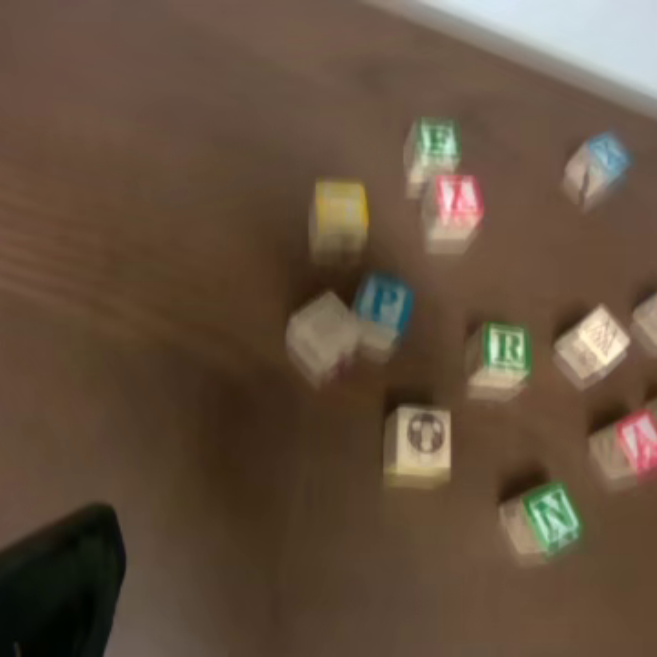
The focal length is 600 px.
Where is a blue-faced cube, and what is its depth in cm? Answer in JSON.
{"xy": [385, 300], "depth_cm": 33.7}
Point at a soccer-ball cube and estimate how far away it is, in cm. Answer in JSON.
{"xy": [323, 325], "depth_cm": 32.1}
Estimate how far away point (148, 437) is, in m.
0.300
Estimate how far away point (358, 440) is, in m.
0.332
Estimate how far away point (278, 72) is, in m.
0.420
